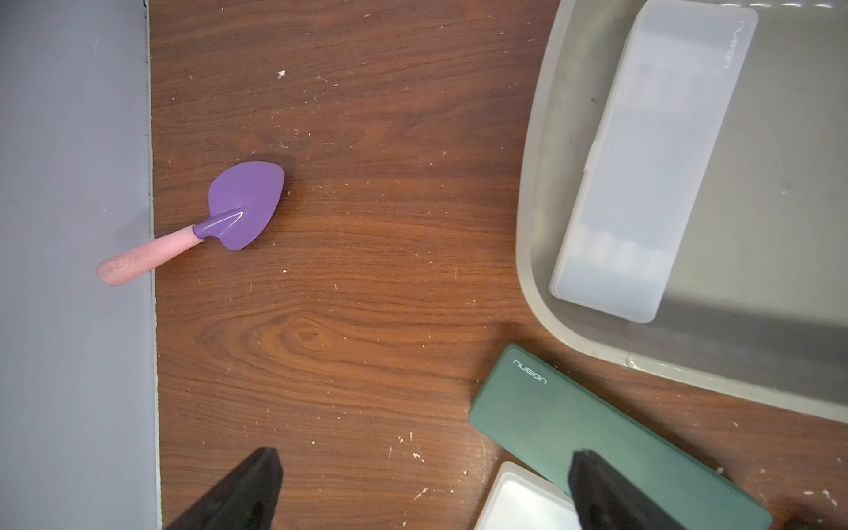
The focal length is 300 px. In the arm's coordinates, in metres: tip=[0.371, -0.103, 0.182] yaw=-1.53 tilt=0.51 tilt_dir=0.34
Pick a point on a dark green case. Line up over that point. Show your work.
Dark green case: pixel (551, 413)
Spot straight below the gripper: (455, 345)
Offset right in the image ≈ 0.072 m
Offset up in the image ≈ -0.041 m
Image right, in the arm's axes = (cos(yaw), sin(yaw)) = (cos(-1.53), sin(-1.53)) = (0.041, -0.999)
Image up, in the arm's axes = (-sin(yaw), cos(yaw)) = (0.999, 0.041)
Move = offset right × image right + offset up × image up = 0.072 × (0.041, -0.999) + (-0.041) × (0.999, 0.041) = (-0.038, -0.074) m
New position = tip + move = (0.371, -0.103) + (-0.038, -0.074) = (0.333, -0.177) m
Length of the move = √((-0.038)² + (-0.074)²) = 0.083 m
Lined up already (within 0.02 m)? 0.083 ≥ 0.02, so no
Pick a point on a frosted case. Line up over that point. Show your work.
Frosted case: pixel (642, 175)
Spot straight below the gripper: (455, 345)
Offset right in the image ≈ 0.130 m
Offset up in the image ≈ 0.119 m
Image right, in the arm's axes = (cos(yaw), sin(yaw)) = (cos(-1.53), sin(-1.53)) = (0.041, -0.999)
Image up, in the arm's axes = (-sin(yaw), cos(yaw)) = (0.999, 0.041)
Move = offset right × image right + offset up × image up = 0.130 × (0.041, -0.999) + 0.119 × (0.999, 0.041) = (0.124, -0.125) m
New position = tip + move = (0.371, -0.103) + (0.124, -0.125) = (0.495, -0.228) m
Length of the move = √(0.124² + (-0.125)²) = 0.176 m
Lined up already (within 0.02 m)? 0.176 ≥ 0.02, so no
